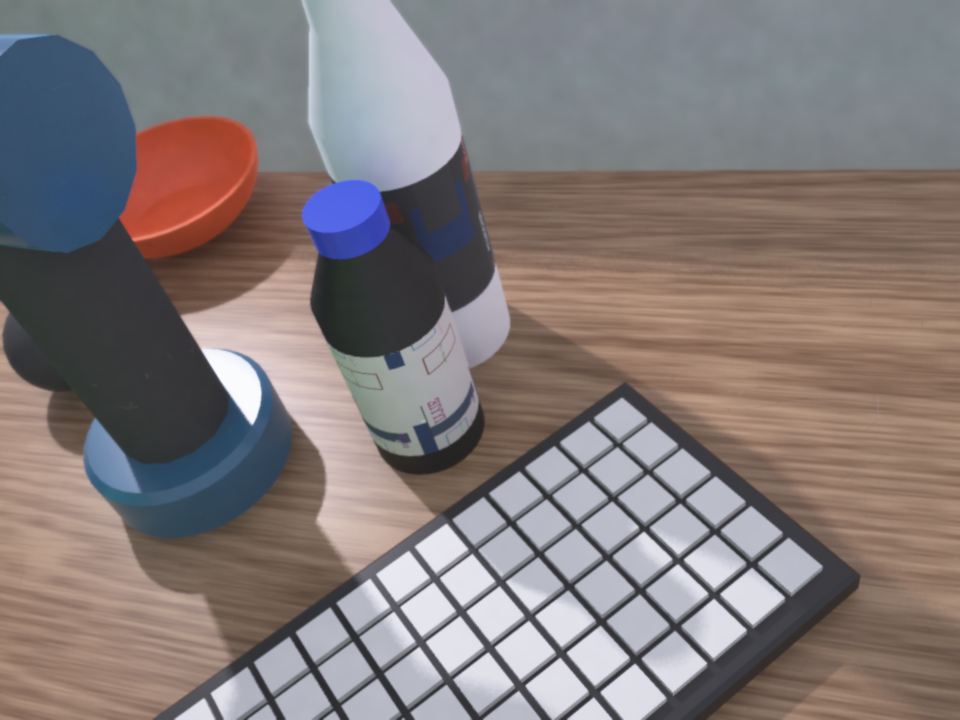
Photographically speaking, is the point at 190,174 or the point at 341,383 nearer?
the point at 341,383

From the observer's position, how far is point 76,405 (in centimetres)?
51.0

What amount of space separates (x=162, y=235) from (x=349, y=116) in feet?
0.705

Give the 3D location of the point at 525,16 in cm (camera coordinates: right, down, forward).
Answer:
(3.1, -23.2, 64.0)

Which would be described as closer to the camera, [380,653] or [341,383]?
[380,653]

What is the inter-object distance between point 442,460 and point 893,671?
0.197 meters

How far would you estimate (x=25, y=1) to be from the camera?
741mm

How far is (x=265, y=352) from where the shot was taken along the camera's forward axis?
1.665 ft

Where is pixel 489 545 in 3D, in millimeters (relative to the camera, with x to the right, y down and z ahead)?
(4, 74, 380)

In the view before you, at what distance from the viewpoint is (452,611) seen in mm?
364

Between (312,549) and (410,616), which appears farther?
(312,549)

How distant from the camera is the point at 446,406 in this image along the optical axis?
40.5 centimetres

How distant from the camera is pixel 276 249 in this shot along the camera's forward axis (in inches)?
22.26

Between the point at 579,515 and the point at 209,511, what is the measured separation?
6.52 inches

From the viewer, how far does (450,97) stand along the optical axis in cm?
38.6

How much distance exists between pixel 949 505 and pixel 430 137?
0.819 feet

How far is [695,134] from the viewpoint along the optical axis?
0.677m

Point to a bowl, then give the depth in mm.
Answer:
(189,183), 623 mm
